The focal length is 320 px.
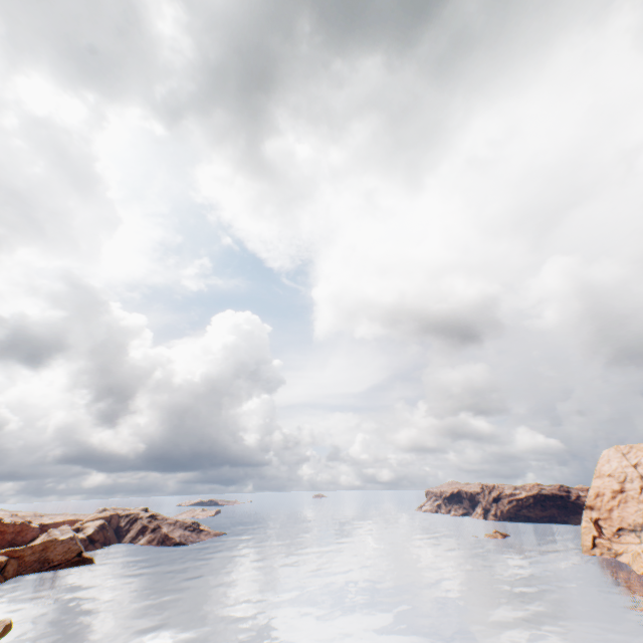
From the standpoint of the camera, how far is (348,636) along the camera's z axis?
152 ft

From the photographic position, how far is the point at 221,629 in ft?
163

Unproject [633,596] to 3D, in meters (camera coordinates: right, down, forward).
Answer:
(56.58, 49.84, 58.31)

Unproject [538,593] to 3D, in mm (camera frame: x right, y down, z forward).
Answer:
(40974, 51432, 60844)

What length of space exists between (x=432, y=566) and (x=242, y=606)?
48.1 m

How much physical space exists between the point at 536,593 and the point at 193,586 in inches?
2723

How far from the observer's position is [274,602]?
59.7 m

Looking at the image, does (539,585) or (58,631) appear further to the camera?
(539,585)

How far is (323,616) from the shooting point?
53219 mm

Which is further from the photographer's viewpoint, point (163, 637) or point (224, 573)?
point (224, 573)

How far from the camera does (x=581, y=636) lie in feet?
147

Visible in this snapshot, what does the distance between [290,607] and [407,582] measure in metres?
26.9

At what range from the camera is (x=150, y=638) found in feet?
155

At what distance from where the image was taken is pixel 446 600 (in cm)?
5866

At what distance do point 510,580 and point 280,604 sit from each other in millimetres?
48849

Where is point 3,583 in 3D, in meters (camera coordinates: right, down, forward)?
(-73.99, 60.90, 74.81)

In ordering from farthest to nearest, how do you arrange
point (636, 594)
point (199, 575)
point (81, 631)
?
point (199, 575), point (636, 594), point (81, 631)

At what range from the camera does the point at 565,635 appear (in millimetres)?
45250

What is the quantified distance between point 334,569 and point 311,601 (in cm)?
2242

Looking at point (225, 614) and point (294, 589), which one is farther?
point (294, 589)

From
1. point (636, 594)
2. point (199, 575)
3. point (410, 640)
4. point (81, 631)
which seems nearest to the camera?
point (410, 640)

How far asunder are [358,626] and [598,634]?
33741 millimetres

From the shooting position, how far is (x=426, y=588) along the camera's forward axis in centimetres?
6500
